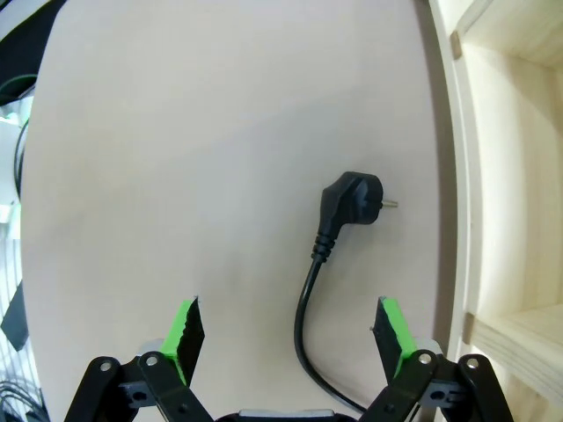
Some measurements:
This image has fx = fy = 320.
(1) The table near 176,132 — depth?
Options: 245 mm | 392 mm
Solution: 245 mm
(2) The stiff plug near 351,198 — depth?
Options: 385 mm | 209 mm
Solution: 209 mm
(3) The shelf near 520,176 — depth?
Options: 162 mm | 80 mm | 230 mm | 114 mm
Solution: 162 mm
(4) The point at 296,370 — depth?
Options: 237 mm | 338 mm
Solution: 237 mm
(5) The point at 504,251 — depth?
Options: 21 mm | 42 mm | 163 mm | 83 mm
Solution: 163 mm
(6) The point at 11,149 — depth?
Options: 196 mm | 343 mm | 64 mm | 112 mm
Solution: 343 mm
